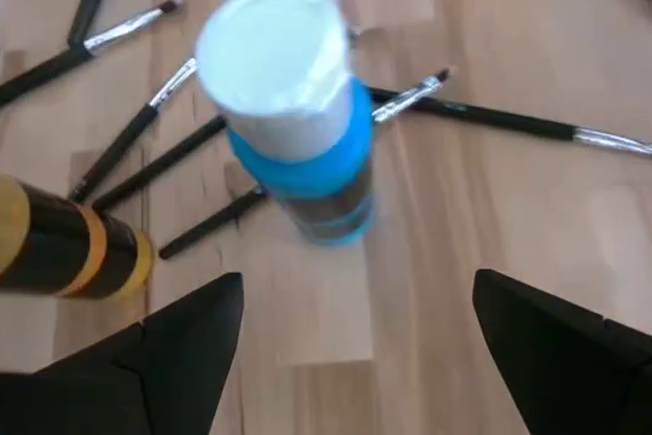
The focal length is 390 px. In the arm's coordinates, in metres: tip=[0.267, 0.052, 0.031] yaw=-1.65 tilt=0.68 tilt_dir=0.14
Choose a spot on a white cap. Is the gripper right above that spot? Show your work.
White cap: pixel (271, 48)
Where the gripper would land: (376, 300)
Gap right in the picture ≈ -0.012 m
Gap up in the picture ≈ 0.036 m
Picture right, in the arm's axes = (cos(yaw), sin(yaw)) = (cos(-1.65), sin(-1.65)) = (-0.079, -0.997)
Picture up, in the arm's axes = (-sin(yaw), cos(yaw)) = (0.997, -0.079)
Move = gap right × picture right + gap up × picture up = -0.012 × (-0.079, -0.997) + 0.036 × (0.997, -0.079) = (0.037, 0.009) m
Target = tip + move = (0.267, 0.052) + (0.037, 0.009) = (0.304, 0.061) m
Length of the move = √(0.037² + 0.009²) = 0.038 m
Lined up (within 0.02 m)? 0.038 ≥ 0.02, so no
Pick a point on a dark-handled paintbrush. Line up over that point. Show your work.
Dark-handled paintbrush: pixel (86, 50)
Where the gripper would land: (376, 300)
Gap right in the picture ≈ -0.142 m
Gap up in the picture ≈ 0.126 m
Picture right, in the arm's axes = (cos(yaw), sin(yaw)) = (cos(-1.65), sin(-1.65)) = (-0.079, -0.997)
Picture up, in the arm's axes = (-sin(yaw), cos(yaw)) = (0.997, -0.079)
Move = gap right × picture right + gap up × picture up = -0.142 × (-0.079, -0.997) + 0.126 × (0.997, -0.079) = (0.137, 0.132) m
Target = tip + move = (0.267, 0.052) + (0.137, 0.132) = (0.404, 0.184) m
Length of the move = √(0.137² + 0.132²) = 0.190 m
Already lined up (within 0.02 m)? 0.190 ≥ 0.02, so no
